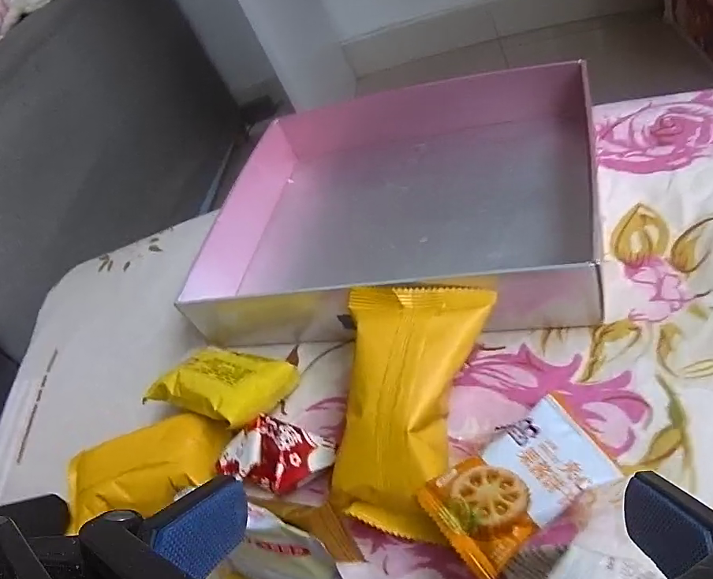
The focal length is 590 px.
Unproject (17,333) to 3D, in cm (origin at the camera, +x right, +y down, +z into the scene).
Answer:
(-39.9, 4.2, 60.7)

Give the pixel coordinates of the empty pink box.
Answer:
(585, 169)

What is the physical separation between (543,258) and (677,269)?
7.7 cm

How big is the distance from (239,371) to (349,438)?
0.10 meters

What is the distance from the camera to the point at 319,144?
0.48 meters

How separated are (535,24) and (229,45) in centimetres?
65.5

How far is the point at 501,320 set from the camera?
0.29m

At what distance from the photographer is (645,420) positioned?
23.9 centimetres

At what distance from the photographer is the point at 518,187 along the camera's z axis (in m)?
0.37

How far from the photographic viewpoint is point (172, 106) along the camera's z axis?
39.30 inches

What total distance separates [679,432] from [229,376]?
0.23 m

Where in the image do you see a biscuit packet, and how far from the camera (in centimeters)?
(479, 515), 21.0 centimeters

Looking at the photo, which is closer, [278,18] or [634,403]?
[634,403]

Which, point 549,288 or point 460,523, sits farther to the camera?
point 549,288

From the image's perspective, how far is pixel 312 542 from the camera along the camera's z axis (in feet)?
0.71

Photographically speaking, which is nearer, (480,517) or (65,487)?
(480,517)

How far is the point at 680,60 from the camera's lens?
92.5cm

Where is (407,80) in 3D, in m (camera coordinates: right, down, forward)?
(0.097, -0.442, 1.190)

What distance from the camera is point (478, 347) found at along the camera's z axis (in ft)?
0.99
